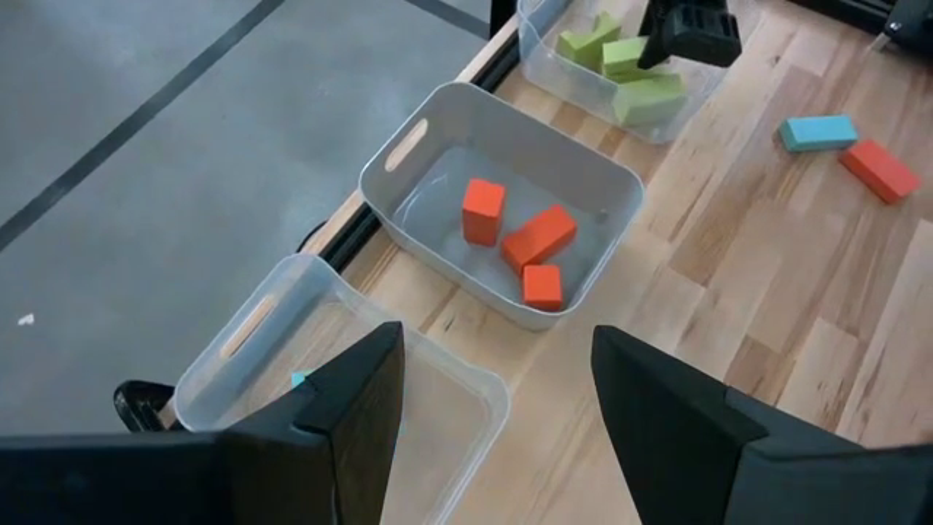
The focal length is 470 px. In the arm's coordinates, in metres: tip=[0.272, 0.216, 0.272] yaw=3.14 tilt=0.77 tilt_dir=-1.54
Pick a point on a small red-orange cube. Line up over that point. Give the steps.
Small red-orange cube: at (484, 199)
Spot straight below the gripper: (499, 438)
Gap right in the image ≈ -0.006 m
Gap up in the image ≈ 0.175 m
Image right, in the arm's axes = (cos(yaw), sin(yaw)) = (cos(3.14), sin(3.14)) = (-1.000, 0.002)
Image up, in the arm's axes = (-sin(yaw), cos(yaw)) = (-0.002, -1.000)
Move = gap right × image right + gap up × image up = -0.006 × (-1.000, 0.002) + 0.175 × (-0.002, -1.000) = (0.006, -0.175) m
Goal = tip + move = (0.272, 0.216) + (0.006, -0.175) = (0.278, 0.041) m
Length of the move = √(0.006² + (-0.175)²) = 0.175 m
Lined up already (within 0.02 m)? 0.175 ≥ 0.02, so no
